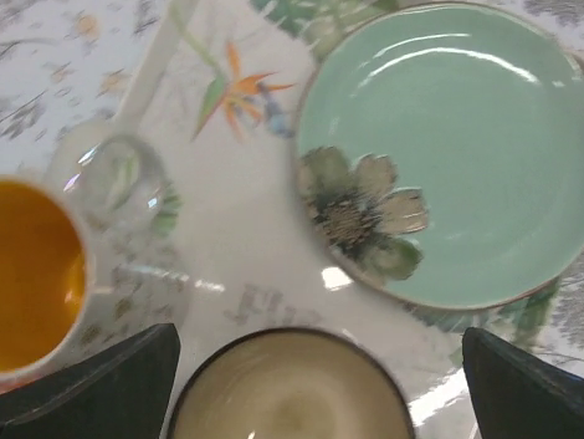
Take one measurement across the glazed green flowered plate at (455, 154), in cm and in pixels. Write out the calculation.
True size ~ 19.7 cm
Opposite edges: (453, 3), (453, 307)
Size in pixels = 307 - 3 = 304 px
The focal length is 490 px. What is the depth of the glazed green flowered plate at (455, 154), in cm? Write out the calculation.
Distance from the camera = focal length * true size / size in pixels = 490 * 19.7 / 304 = 31.8 cm
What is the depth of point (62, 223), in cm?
25.3
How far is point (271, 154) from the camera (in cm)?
32.6
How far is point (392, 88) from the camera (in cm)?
32.0
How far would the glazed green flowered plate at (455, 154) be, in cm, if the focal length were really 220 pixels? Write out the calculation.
Distance from the camera = focal length * true size / size in pixels = 220 * 19.7 / 304 = 14.3 cm
